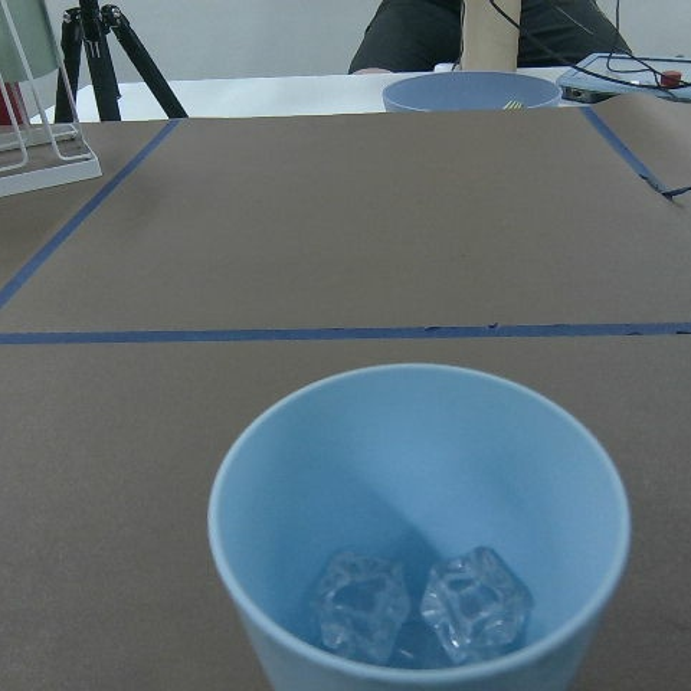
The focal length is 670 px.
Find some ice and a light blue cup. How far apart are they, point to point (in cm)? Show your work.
Ice: at (477, 605), depth: about 16.1 cm
Light blue cup: at (413, 464), depth: about 16.7 cm
Offset across the image: about 3.6 cm
Depth offset = 16.7 - 16.1 = 0.6 cm
Total distance = sqrt(offset across the image^2 + depth offset^2) = sqrt(3.6^2 + 0.6^2) = 3.6 cm
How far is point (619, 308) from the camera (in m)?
0.34
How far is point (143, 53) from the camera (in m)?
0.82
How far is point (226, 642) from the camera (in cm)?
19.6
